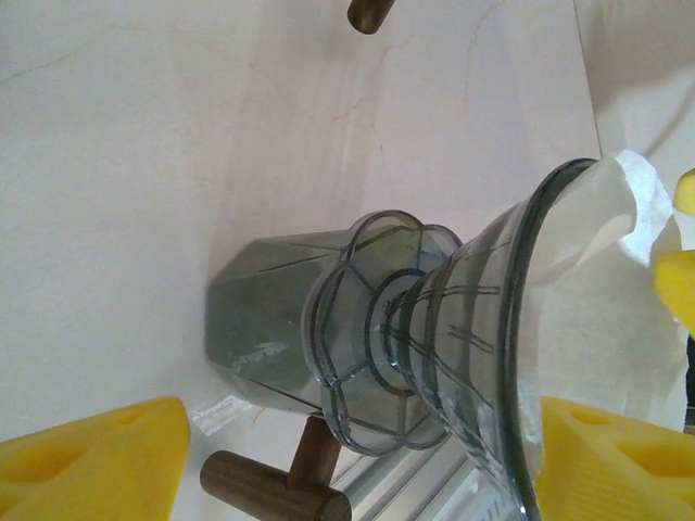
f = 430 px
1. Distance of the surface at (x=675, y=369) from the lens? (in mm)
138 millimeters
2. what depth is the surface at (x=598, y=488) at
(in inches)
2.6 inches
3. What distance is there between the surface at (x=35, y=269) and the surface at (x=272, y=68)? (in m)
0.164 meters
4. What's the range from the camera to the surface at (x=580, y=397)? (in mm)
122 millimeters
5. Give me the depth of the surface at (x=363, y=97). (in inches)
11.8 inches
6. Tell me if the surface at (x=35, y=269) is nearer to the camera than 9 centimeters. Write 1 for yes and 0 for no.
0
